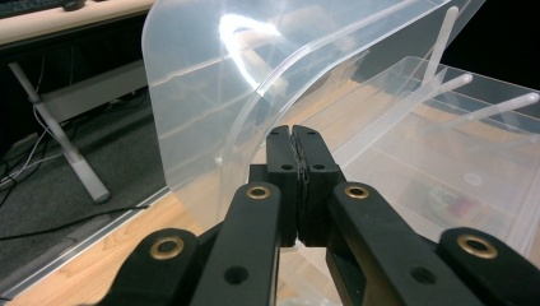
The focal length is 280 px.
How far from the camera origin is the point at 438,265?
2.01 inches

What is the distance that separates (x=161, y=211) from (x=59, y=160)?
1504 millimetres

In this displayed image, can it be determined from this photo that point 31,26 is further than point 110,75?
No

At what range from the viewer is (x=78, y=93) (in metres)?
1.359

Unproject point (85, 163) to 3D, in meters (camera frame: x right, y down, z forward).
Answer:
(-0.960, 0.055, 1.432)

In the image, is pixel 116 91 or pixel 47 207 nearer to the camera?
pixel 47 207

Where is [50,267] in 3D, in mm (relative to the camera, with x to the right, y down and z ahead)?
(-844, 437, 1053)

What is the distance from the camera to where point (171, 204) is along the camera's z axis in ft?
1.334

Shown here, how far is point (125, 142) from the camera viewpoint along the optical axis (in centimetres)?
161.7

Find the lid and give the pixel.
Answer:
(210, 109)

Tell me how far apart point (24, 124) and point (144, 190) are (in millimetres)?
889

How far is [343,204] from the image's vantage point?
71mm

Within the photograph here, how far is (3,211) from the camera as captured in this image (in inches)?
49.56

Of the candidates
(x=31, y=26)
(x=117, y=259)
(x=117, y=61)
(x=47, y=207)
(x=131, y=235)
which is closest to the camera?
(x=117, y=259)

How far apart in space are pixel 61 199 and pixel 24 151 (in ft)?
1.764

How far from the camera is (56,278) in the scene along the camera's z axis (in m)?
0.329

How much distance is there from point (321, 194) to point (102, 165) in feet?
5.454

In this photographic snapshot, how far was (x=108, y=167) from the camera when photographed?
146.1 centimetres
